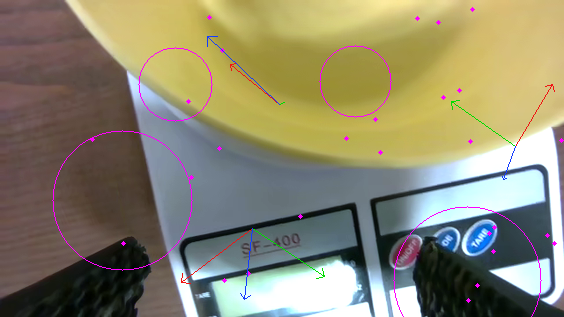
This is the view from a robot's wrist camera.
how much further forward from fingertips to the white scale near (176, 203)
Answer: 17 millimetres
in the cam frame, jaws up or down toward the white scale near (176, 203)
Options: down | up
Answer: up
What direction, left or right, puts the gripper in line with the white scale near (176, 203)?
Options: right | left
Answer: left
